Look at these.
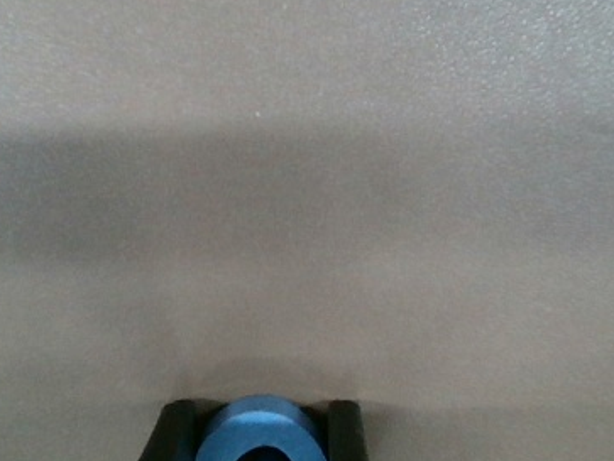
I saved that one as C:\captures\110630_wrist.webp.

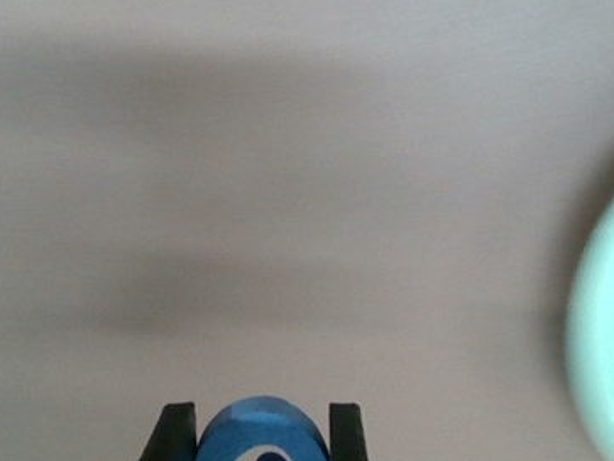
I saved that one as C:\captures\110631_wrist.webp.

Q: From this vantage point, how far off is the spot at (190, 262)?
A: about 28.0 centimetres
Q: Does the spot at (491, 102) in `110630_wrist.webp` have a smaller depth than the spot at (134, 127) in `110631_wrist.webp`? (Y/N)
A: Y
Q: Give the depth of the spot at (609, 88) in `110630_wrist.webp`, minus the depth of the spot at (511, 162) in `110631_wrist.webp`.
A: -12.2 centimetres
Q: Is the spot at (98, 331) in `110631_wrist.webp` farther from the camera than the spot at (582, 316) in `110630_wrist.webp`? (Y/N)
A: Y
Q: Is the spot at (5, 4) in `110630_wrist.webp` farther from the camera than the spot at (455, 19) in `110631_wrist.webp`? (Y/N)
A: N
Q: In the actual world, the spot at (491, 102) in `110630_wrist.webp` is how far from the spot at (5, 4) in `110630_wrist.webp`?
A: about 10.9 centimetres
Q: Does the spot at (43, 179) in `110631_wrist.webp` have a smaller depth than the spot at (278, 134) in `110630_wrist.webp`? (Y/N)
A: N
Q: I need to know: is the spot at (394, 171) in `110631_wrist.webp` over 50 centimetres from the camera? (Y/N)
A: N
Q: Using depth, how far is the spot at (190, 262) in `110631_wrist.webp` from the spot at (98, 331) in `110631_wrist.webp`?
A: about 5.4 centimetres
